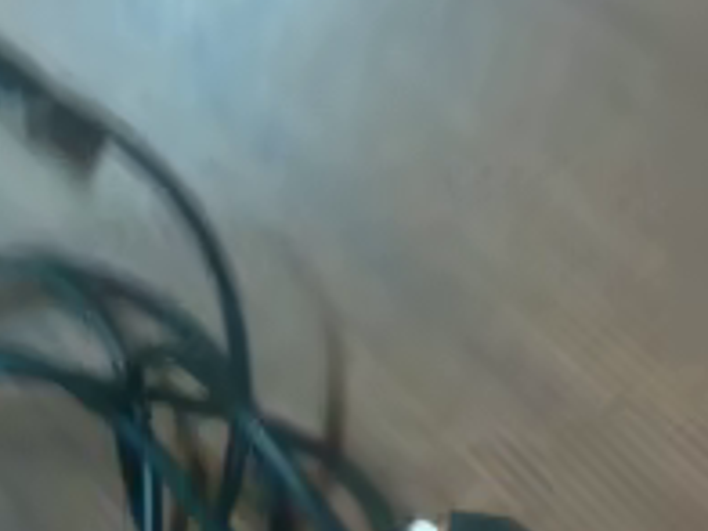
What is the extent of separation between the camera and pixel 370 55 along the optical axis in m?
0.22

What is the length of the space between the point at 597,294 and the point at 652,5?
0.172 feet

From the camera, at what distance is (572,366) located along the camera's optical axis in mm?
208

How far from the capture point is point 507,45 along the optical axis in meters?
0.22

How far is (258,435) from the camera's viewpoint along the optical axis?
21.7cm

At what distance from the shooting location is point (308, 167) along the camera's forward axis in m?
0.22

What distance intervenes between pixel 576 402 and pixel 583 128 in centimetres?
4.8

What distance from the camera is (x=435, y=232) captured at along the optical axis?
0.22 metres

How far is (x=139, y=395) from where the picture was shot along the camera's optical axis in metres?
0.22

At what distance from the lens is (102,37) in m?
0.23

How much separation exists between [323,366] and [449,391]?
23 mm

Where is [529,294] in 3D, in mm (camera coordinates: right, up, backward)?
(30, -4, -211)

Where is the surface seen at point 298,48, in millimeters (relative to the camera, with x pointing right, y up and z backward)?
(-11, 42, -226)

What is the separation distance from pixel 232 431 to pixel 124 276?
37 millimetres

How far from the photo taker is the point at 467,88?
218 mm

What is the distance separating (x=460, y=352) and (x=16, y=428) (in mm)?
87

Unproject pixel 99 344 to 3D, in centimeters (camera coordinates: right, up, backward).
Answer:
(-5.0, -1.5, -22.6)
